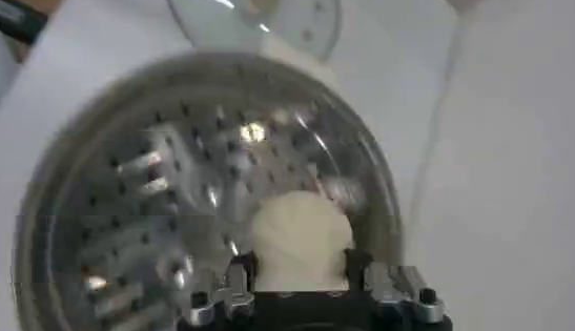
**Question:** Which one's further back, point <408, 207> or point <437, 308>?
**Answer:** point <408, 207>

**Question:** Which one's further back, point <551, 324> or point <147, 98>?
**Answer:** point <551, 324>

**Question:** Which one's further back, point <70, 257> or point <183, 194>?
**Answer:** point <183, 194>

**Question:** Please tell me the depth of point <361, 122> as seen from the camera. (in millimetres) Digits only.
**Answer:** 312

